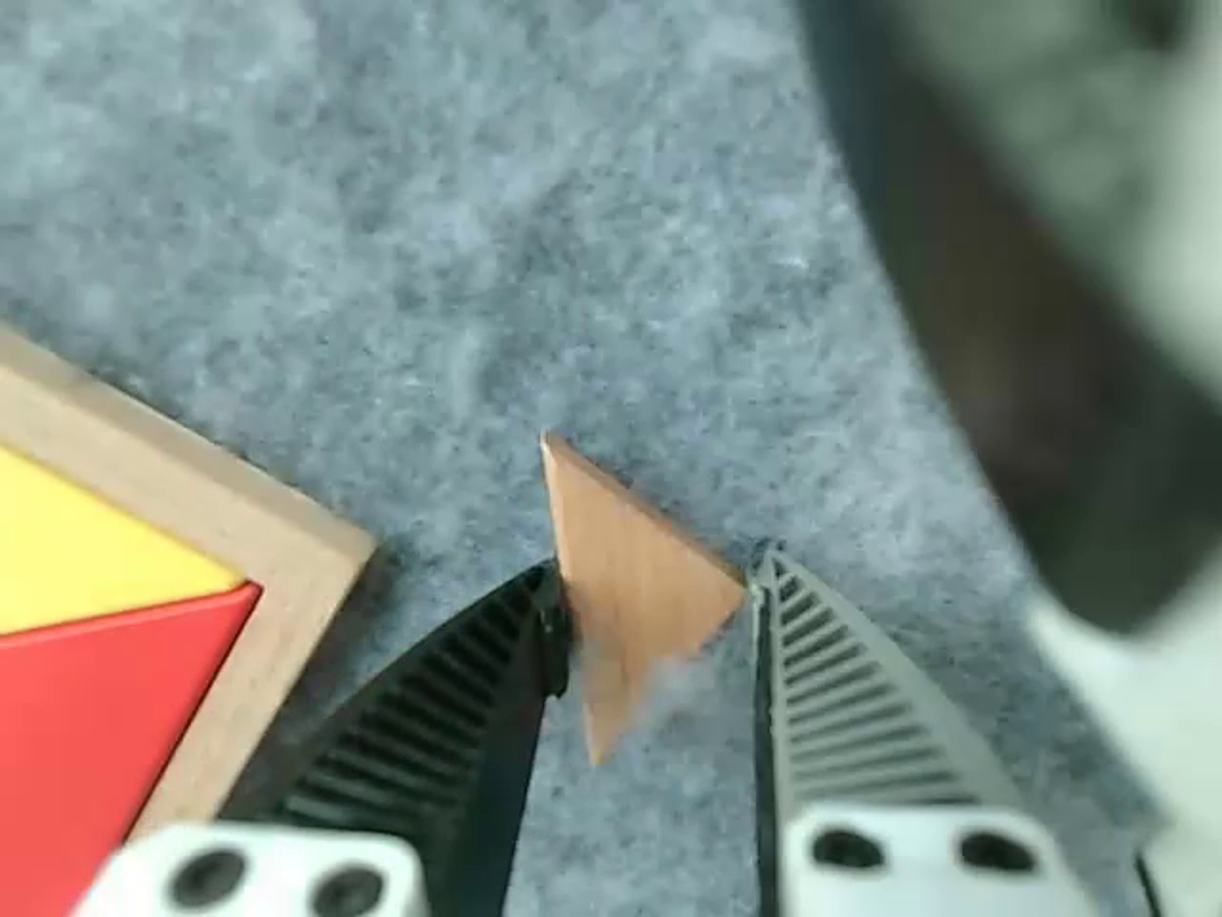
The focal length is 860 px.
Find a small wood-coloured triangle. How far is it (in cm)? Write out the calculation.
Pixel: (632, 574)
Endpoints: (569, 599), (735, 572)
Apparent span = sqrt((735 - 569)**2 + (599 - 572)**2) = 168 px
Actual span ~ 2.3 cm
Distance from the camera = focal length * actual span / apparent span = 860 * 2.3 / 168 = 11.8 cm
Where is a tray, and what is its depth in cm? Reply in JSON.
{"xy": [230, 501], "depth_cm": 11.2}
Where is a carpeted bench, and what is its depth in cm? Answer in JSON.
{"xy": [476, 230], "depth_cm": 10.7}
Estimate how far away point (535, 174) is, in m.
0.104
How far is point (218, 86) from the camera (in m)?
0.102
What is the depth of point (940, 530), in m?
0.116
